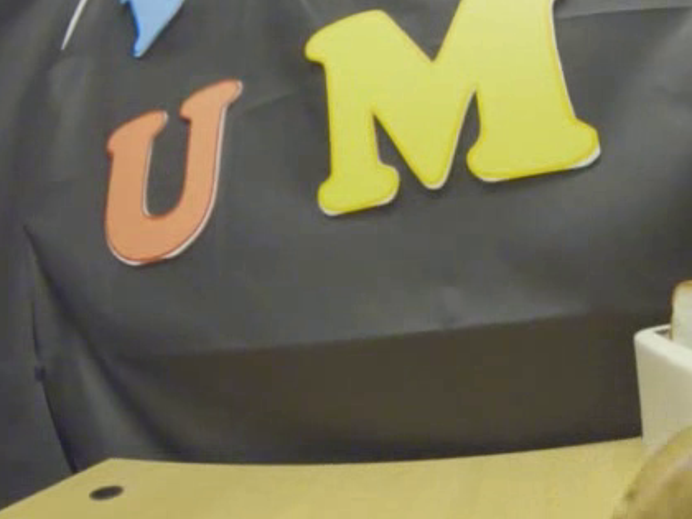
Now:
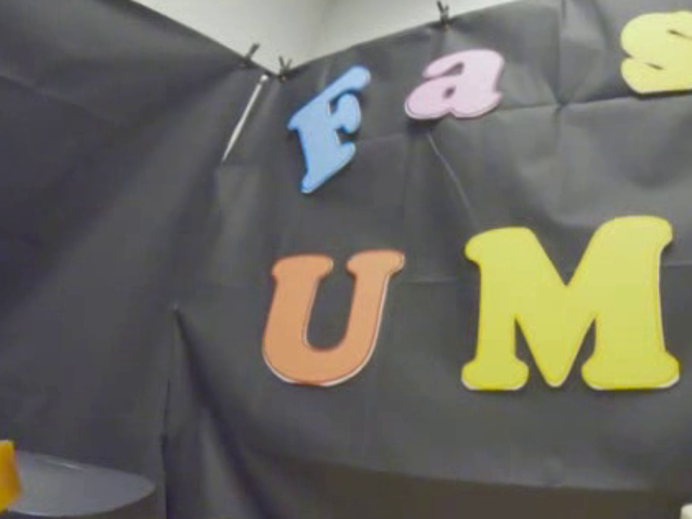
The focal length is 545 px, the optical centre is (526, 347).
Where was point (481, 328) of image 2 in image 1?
[333, 135]
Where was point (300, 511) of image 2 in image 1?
[184, 423]
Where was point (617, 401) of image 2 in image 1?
[520, 194]
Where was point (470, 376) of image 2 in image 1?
[328, 198]
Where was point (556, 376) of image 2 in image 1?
[434, 175]
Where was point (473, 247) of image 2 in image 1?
[314, 46]
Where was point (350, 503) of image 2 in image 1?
[230, 400]
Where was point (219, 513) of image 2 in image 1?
[113, 448]
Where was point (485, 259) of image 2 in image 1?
[329, 55]
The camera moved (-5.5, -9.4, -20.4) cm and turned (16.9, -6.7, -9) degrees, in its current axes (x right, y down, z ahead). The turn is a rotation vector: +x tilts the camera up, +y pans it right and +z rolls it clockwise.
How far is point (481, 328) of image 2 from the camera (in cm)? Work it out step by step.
In image 1: (333, 135)
Lens distortion: too large to triangulate
Depth by eye ≈ 89.8 cm
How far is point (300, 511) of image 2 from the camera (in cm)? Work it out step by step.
In image 1: (184, 423)
Lens distortion: too large to triangulate
Depth by eye ≈ 92.7 cm
